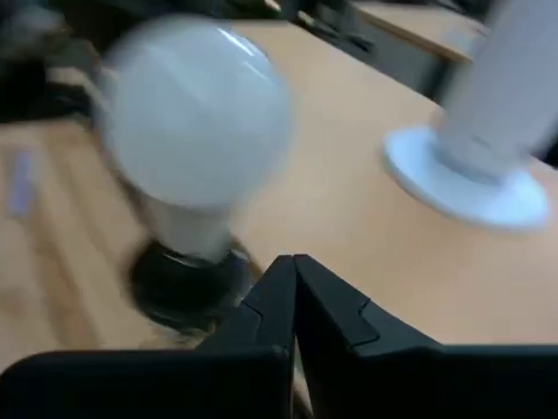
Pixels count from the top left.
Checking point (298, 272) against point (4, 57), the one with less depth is point (298, 272).
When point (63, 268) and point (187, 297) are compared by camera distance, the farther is point (63, 268).
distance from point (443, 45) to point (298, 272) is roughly 1468 mm
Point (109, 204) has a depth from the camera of 471 mm.
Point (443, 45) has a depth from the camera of 1321 mm.
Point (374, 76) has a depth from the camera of 1070 mm.
